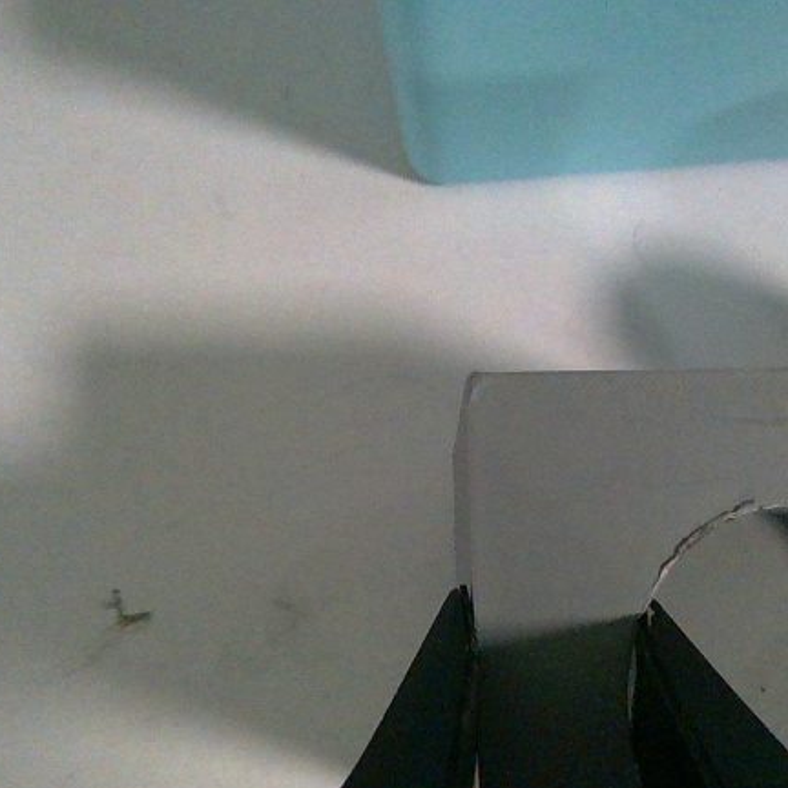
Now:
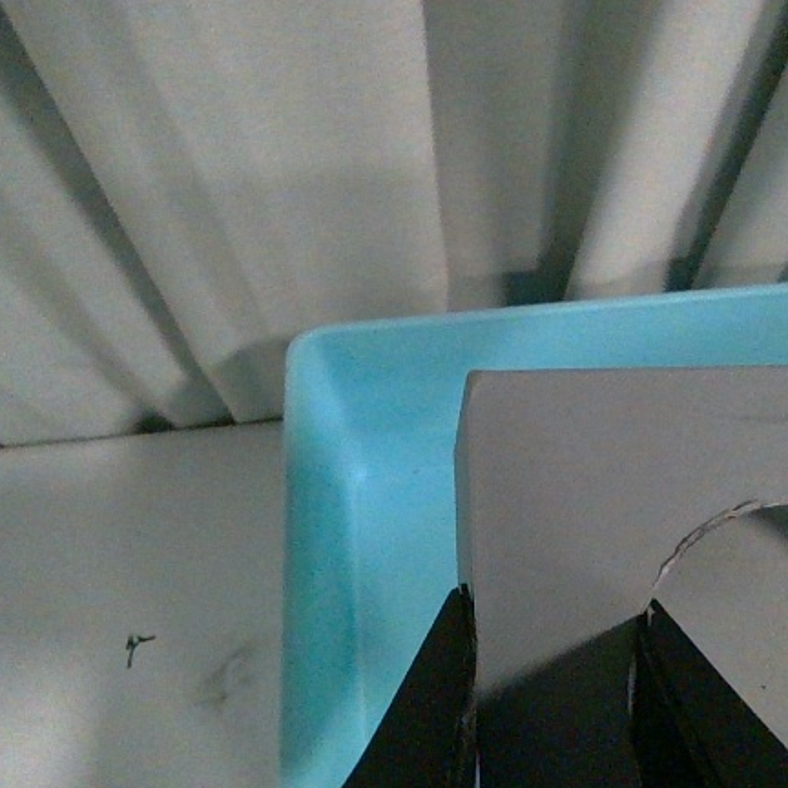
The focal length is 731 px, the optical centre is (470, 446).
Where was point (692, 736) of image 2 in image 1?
on the gripper
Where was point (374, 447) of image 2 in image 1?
out of view
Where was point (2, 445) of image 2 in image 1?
out of view
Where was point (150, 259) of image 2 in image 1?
out of view
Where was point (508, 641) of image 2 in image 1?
moved
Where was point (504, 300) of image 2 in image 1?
out of view
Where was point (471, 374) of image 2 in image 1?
moved
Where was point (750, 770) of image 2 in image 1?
on the gripper
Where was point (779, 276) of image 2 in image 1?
out of view
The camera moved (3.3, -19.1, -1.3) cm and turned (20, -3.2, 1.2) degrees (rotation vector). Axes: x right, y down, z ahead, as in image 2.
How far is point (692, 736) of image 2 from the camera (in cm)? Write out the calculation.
In image 1: it moves with the camera, so can't triangulate
Depth ≈ 7.3 cm
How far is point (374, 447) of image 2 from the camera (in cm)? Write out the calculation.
In image 1: out of view, so can't triangulate
Depth ≈ 34.5 cm
